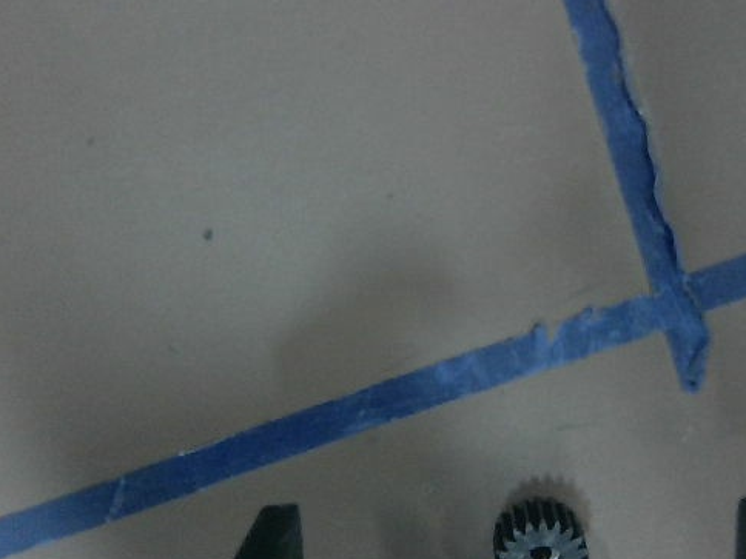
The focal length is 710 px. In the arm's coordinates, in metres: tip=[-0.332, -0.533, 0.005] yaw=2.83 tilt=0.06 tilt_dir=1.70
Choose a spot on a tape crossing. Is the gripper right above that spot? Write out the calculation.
Tape crossing: at (674, 310)
Going straight down, the gripper lands at: (509, 489)
Gap right in the image ≈ 0.038 m
Gap up in the image ≈ 0.044 m
Image right, in the arm's axes = (cos(yaw), sin(yaw)) = (cos(2.83), sin(2.83)) = (-0.952, 0.307)
Image up, in the arm's axes = (-sin(yaw), cos(yaw)) = (-0.307, -0.952)
Move = gap right × image right + gap up × image up = 0.038 × (-0.952, 0.307) + 0.044 × (-0.307, -0.952) = (-0.050, -0.030) m
Target = tip + move = (-0.332, -0.533) + (-0.050, -0.030) = (-0.382, -0.563) m
Length of the move = √((-0.050)² + (-0.030)²) = 0.058 m
Lined up (within 0.02 m)? 0.058 ≥ 0.02, so no
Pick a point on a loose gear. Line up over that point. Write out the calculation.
Loose gear: at (540, 556)
Going straight down, the gripper lands at: (509, 489)
Gap right in the image ≈ 0.007 m
Gap up in the image ≈ -0.015 m
Image right, in the arm's axes = (cos(yaw), sin(yaw)) = (cos(2.83), sin(2.83)) = (-0.952, 0.307)
Image up, in the arm's axes = (-sin(yaw), cos(yaw)) = (-0.307, -0.952)
Move = gap right × image right + gap up × image up = 0.007 × (-0.952, 0.307) + (-0.015) × (-0.307, -0.952) = (-0.002, 0.016) m
Target = tip + move = (-0.332, -0.533) + (-0.002, 0.016) = (-0.334, -0.517) m
Length of the move = √((-0.002)² + 0.016²) = 0.016 m
Lined up before moving (within 0.02 m)? 0.016 < 0.02, so yes
